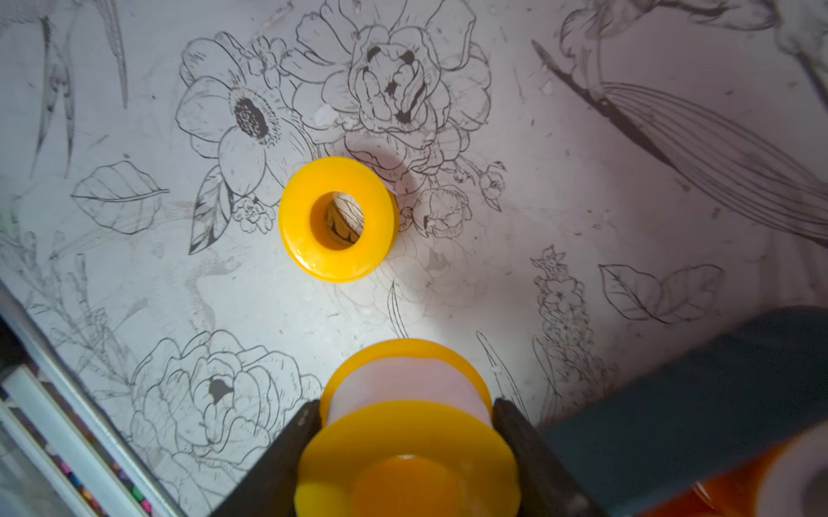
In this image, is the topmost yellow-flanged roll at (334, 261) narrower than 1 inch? no
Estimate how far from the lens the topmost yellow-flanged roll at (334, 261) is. Around 14.6 centimetres.
